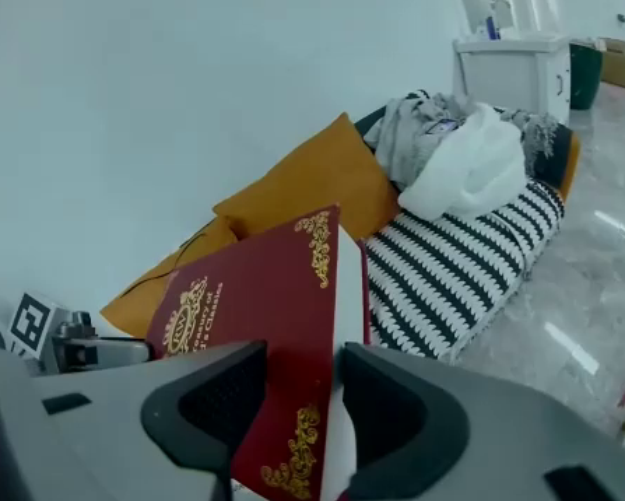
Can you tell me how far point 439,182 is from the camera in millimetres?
482

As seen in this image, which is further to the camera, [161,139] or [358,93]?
[358,93]

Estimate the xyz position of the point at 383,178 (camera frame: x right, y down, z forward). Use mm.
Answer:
(235, -236, 651)

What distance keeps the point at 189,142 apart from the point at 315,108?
421mm

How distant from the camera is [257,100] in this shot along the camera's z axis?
21.48 inches

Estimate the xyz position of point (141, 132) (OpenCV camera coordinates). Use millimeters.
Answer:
(-488, -332, 450)

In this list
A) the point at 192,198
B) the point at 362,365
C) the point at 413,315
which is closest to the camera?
the point at 362,365

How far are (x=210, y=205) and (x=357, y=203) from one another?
0.47 m

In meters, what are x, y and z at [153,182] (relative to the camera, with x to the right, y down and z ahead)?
(-0.485, -0.202, 0.531)

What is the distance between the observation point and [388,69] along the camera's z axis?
2.128 feet

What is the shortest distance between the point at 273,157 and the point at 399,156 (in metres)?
0.42

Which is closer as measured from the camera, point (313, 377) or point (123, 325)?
point (313, 377)

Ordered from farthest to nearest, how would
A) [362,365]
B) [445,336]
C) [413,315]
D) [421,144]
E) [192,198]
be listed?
[192,198], [421,144], [413,315], [445,336], [362,365]

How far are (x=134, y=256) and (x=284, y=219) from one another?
0.55 meters

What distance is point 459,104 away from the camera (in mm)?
593

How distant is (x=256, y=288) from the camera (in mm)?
132

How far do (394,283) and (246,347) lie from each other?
0.50 meters

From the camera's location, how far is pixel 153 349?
0.18 m

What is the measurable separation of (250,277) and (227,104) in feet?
2.04

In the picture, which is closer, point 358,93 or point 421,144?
point 421,144

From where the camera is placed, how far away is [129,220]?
54.6 cm

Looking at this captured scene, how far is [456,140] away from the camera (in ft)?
1.56

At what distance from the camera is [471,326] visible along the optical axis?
1.345 feet
